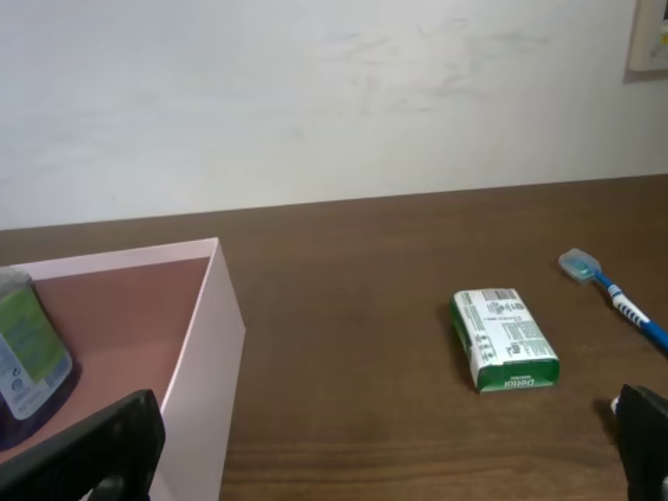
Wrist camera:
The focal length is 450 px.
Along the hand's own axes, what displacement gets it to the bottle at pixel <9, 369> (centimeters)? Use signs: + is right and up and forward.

-24.0, -12.0, 15.7

